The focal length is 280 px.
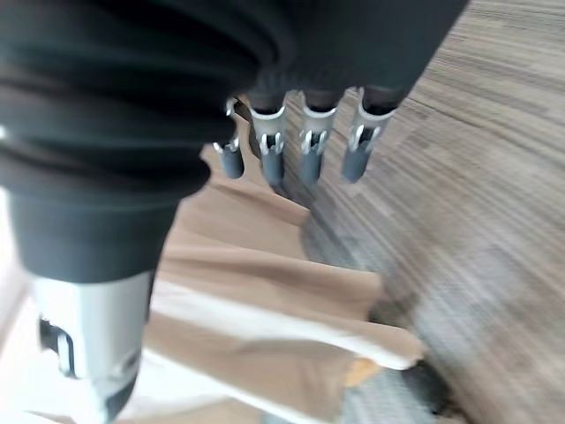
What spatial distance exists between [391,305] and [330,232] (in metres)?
0.258

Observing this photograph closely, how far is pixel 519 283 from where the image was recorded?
492 millimetres

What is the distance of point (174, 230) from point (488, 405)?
1.825 ft

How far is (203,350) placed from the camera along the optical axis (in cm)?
28.2

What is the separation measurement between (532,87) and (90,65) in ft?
2.903

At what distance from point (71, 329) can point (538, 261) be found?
67.2 centimetres

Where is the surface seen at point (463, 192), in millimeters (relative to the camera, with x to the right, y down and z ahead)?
(429, -74, 619)

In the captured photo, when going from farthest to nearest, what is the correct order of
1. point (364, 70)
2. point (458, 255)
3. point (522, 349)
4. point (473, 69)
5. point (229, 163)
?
point (473, 69) > point (458, 255) > point (522, 349) > point (229, 163) > point (364, 70)

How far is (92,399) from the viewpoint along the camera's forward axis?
0.067 metres

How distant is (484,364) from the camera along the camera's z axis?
1.553ft

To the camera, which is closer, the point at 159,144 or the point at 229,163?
the point at 159,144

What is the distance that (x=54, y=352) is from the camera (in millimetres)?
62

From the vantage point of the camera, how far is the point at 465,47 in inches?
30.20

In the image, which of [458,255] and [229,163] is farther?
[458,255]

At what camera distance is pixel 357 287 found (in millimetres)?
420

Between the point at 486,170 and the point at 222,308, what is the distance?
64.5 centimetres

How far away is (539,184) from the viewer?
0.535 meters

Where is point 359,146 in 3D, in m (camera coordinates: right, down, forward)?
(0.043, -0.038, 0.133)

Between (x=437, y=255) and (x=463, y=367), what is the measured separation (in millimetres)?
213

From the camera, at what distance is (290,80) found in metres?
0.076

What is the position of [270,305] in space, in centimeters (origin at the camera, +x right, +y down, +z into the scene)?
(0.2, 8.3, 29.0)

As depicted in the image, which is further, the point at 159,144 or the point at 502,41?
the point at 502,41

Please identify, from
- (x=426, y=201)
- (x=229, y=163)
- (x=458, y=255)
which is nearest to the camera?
(x=229, y=163)
